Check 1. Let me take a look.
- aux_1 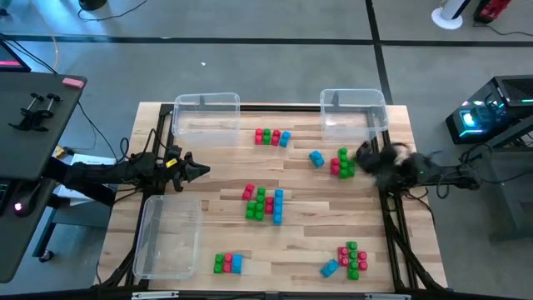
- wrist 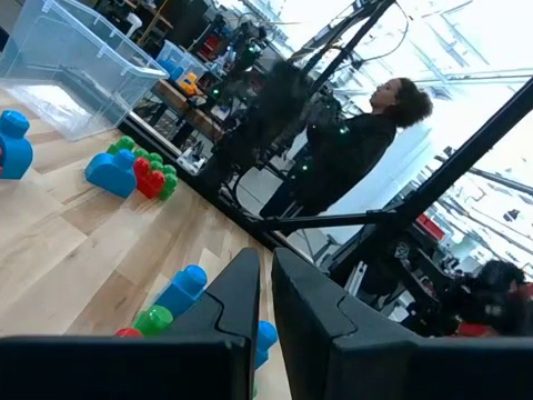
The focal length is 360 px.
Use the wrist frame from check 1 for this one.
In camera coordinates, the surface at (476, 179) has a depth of 438.6 centimeters.
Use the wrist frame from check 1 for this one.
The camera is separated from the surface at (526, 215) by 395.1 centimeters.
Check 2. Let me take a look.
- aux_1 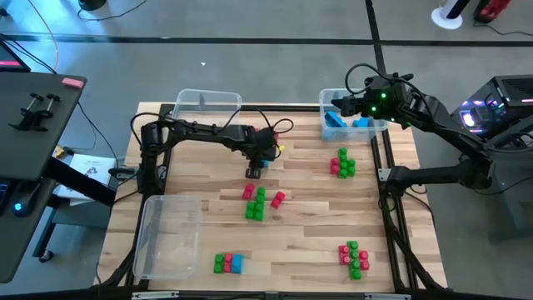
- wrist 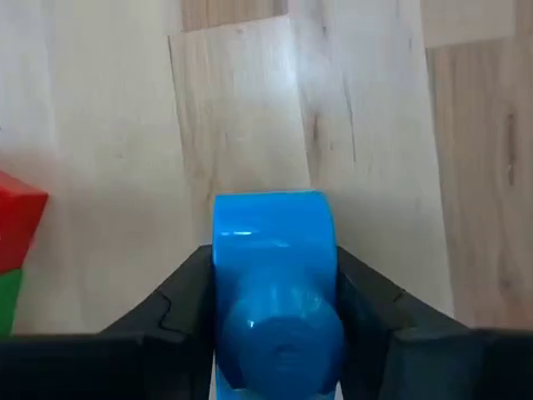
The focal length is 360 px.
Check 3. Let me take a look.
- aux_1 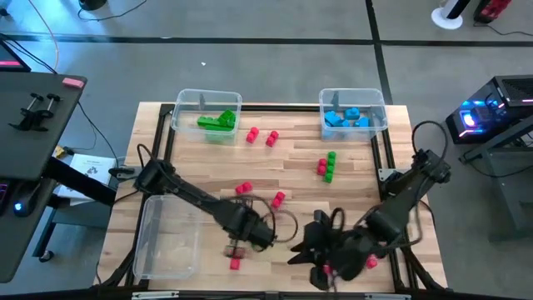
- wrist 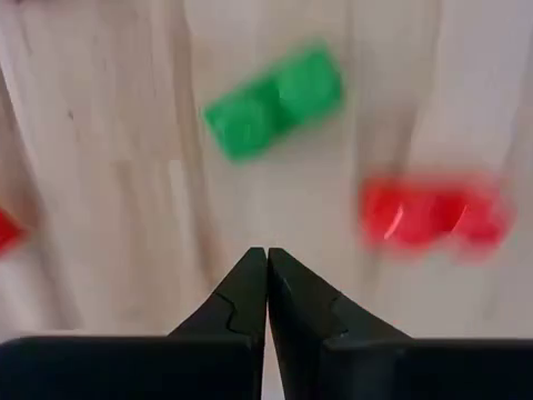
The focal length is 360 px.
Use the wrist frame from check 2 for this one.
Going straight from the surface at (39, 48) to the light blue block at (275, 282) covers 12.4 centimeters.
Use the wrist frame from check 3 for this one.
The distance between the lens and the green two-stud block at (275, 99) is 15.9 centimeters.
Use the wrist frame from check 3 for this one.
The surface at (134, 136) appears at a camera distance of 18.8 centimeters.
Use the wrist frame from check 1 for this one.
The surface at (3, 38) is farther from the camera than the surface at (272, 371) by 10.3 centimeters.
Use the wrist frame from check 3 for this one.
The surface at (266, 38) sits 17.5 centimeters from the camera.
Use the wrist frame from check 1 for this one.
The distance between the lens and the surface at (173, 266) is 45.6 centimeters.
